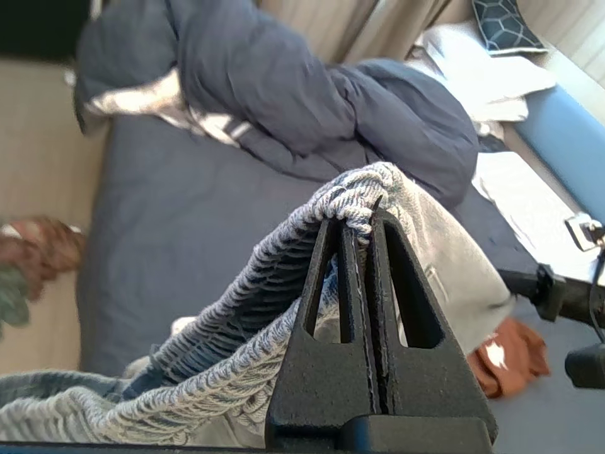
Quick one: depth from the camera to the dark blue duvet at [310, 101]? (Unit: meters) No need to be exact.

1.09 meters

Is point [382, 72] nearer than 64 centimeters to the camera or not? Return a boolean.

False

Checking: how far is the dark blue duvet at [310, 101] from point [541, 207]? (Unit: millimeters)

840 millimeters

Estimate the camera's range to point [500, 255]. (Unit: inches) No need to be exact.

46 inches

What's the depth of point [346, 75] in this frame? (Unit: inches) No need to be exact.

45 inches

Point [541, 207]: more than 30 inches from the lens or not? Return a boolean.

True

